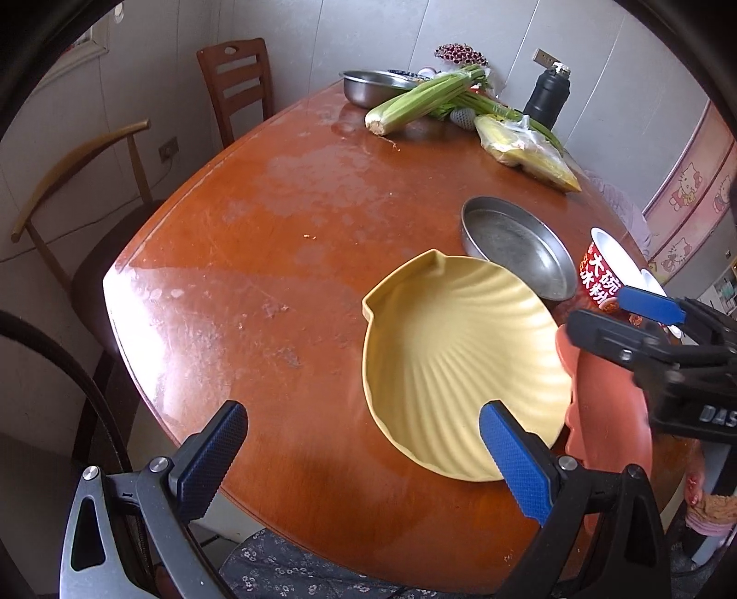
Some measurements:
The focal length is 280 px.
I want to know how far the yellow shell plate @ (460, 364) is from the camera. Reply in plain English. In camera coordinates, the yellow shell plate @ (460, 364) has a depth of 16.9cm.
Pixel (541, 327) — depth? Reply in plain English. From the lens, pixel (541, 327) is about 17.7cm away.
Depth check: which is nearer the camera, pixel (519, 449) or pixel (375, 131)? Reply in plain English. Of pixel (519, 449) and pixel (375, 131), the shallower in depth is pixel (519, 449).
How far does pixel (271, 351) lie from the point of view of this shot? Reply in plain English. The depth at pixel (271, 351) is 15.9cm.
What's the camera depth reading for pixel (360, 256)? Reply in plain English. Pixel (360, 256) has a depth from the camera of 21.0cm.
Distance of pixel (360, 256) relative to the yellow shell plate @ (460, 364)? Reply in plain English. Between the yellow shell plate @ (460, 364) and pixel (360, 256), the distance is 10.7cm.
Say how far pixel (541, 327) is from pixel (271, 351). Reply in plain English. Pixel (271, 351) lies at a distance from pixel (541, 327) of about 18.4cm.
Give me the depth of pixel (272, 445). Reply in plain English. The z-distance from the camera to pixel (272, 445) is 13.2cm.
